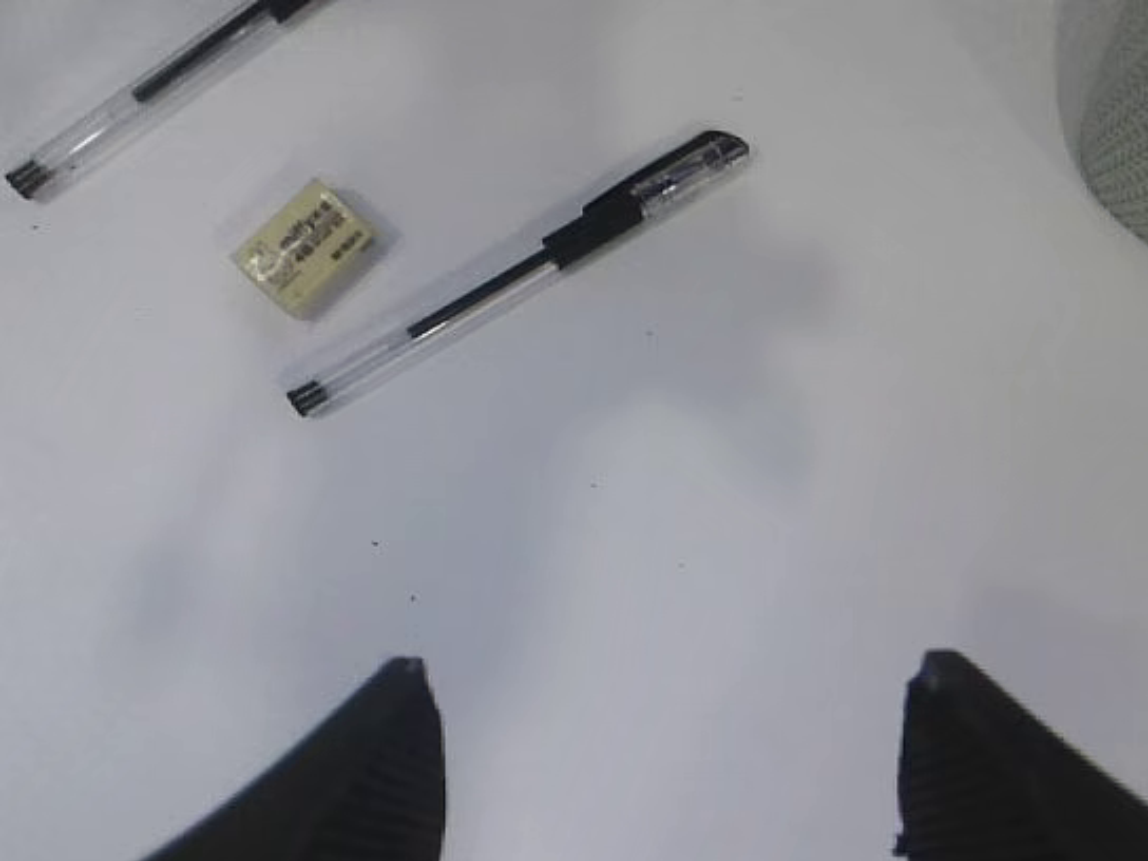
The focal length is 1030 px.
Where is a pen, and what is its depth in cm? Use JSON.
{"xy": [682, 174], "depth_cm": 30.7}
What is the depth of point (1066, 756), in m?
0.093
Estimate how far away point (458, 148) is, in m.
0.302
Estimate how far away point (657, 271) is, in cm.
30.9
